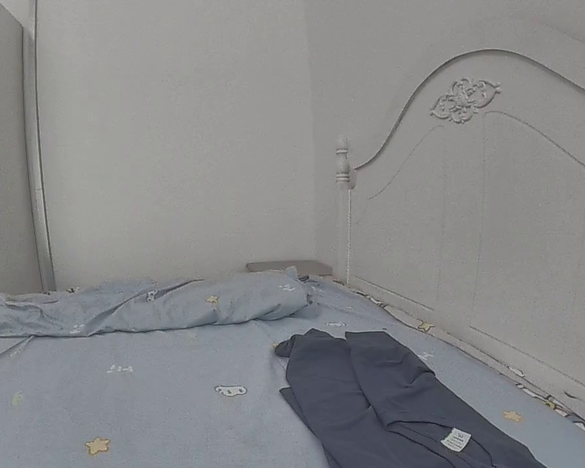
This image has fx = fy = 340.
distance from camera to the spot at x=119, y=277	174 centimeters
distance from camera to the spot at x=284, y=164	198 centimeters
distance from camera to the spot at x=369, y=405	48 centimeters
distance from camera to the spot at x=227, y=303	88 centimeters
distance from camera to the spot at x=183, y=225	183 centimeters
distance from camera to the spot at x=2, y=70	129 centimeters
